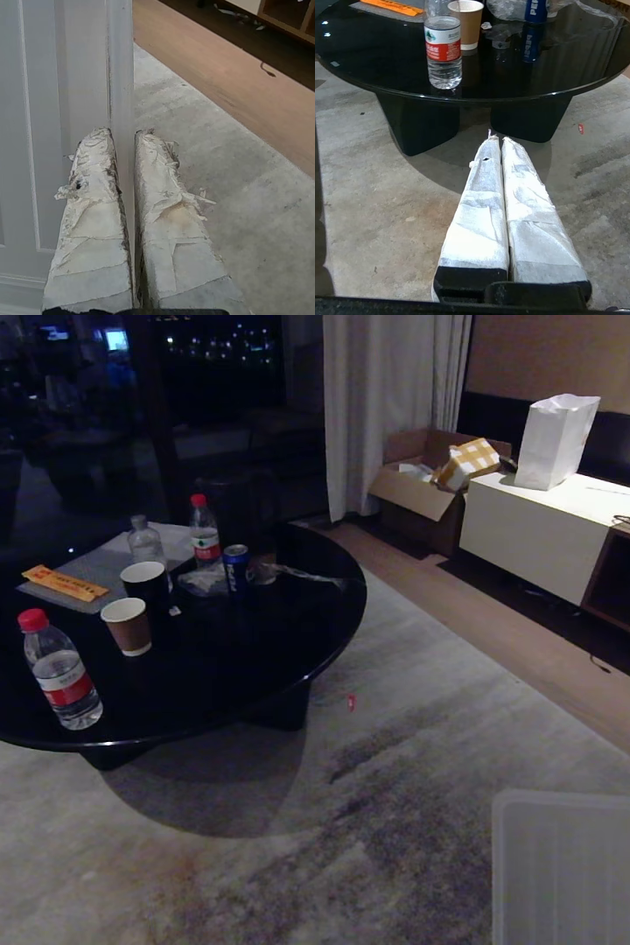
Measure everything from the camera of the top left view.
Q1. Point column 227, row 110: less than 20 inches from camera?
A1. No

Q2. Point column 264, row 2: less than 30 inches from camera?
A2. No

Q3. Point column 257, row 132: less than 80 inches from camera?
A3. Yes

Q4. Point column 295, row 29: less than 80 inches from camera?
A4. Yes

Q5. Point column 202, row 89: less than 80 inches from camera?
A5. Yes

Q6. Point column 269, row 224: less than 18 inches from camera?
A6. No

